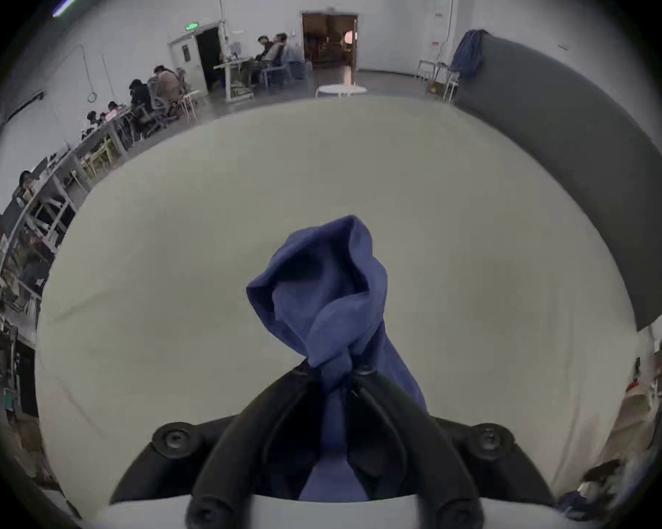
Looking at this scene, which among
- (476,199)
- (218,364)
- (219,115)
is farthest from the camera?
(219,115)

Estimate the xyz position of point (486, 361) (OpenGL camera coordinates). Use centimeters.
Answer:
(19.0, -11.9, -18.9)

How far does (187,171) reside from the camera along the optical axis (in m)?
0.42

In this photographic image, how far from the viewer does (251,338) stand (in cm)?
21.4

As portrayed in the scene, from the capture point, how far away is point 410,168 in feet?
1.27

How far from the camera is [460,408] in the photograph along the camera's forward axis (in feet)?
0.55

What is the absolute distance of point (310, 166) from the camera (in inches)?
15.20

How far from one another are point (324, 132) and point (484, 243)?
0.47 metres

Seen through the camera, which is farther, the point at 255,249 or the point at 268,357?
the point at 255,249

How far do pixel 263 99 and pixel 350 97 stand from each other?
9.673 ft

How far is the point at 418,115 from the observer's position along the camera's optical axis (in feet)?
2.02

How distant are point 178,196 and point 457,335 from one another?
55.7 centimetres

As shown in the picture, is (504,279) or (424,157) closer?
(504,279)

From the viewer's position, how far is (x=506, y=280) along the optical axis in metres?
0.25

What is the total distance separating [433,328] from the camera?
0.22 meters

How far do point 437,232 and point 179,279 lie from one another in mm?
396

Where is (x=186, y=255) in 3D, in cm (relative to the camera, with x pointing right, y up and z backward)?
(-22.7, 1.5, -27.5)

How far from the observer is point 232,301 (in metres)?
0.24

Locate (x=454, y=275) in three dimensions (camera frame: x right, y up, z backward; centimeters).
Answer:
(16.9, -1.5, -25.4)

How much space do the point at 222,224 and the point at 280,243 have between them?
0.11 metres

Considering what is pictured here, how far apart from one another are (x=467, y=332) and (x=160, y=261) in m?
0.46

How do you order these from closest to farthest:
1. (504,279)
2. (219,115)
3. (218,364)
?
(218,364)
(504,279)
(219,115)

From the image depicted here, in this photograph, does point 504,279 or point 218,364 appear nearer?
point 218,364
